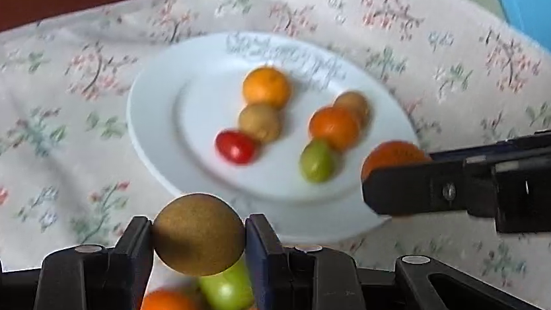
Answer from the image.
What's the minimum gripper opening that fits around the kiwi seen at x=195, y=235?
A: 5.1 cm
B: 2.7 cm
B

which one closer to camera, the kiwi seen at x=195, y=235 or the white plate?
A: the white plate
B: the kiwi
B

